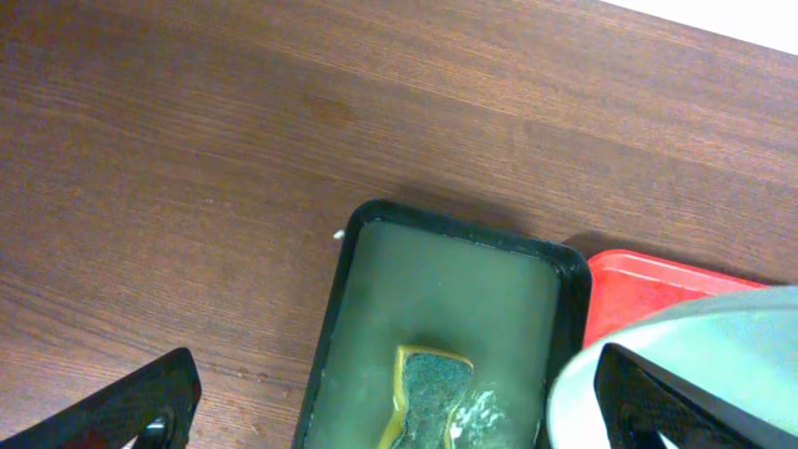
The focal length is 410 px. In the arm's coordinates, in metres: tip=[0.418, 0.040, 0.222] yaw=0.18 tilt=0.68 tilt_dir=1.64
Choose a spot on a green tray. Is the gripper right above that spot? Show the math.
Green tray: pixel (450, 275)
Where the gripper would land: (371, 329)
Error right in the picture ≈ 0.064 m
Error up in the picture ≈ 0.043 m
Picture right, in the arm's axes = (cos(yaw), sin(yaw)) = (cos(0.18), sin(0.18)) = (0.984, 0.179)
Picture up, in the arm's axes = (-sin(yaw), cos(yaw)) = (-0.179, 0.984)
Move = error right × picture right + error up × picture up = 0.064 × (0.984, 0.179) + 0.043 × (-0.179, 0.984) = (0.055, 0.054) m
Goal = tip + move = (0.418, 0.040) + (0.055, 0.054) = (0.473, 0.094) m
Distance to move = √(0.055² + 0.054²) = 0.077 m
Lined up (within 0.02 m)? 0.077 ≥ 0.02, so no
